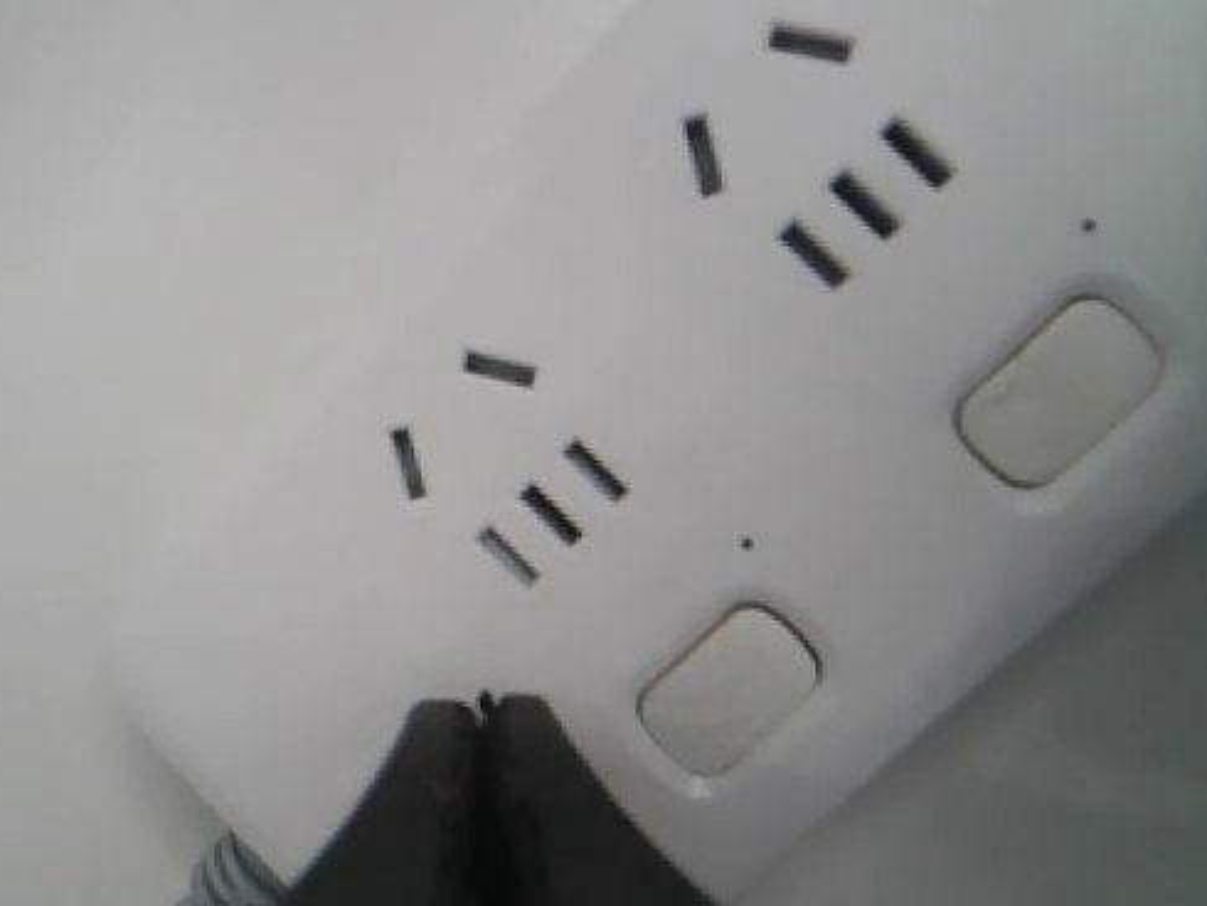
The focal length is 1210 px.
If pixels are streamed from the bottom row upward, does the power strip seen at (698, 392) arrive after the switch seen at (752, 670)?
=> Yes.
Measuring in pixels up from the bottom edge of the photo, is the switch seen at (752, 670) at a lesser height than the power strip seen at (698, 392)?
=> Yes.
